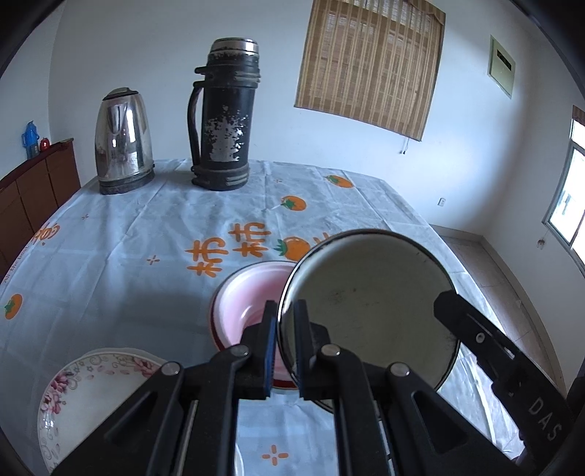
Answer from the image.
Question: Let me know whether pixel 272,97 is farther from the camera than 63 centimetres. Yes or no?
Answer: yes

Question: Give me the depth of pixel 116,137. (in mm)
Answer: ~346 millimetres

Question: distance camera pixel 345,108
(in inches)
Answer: ~58.4 inches

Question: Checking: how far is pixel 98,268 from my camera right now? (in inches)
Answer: ~9.5 inches

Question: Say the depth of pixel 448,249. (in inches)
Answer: ~16.9 inches

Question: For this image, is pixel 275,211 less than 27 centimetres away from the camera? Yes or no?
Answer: no

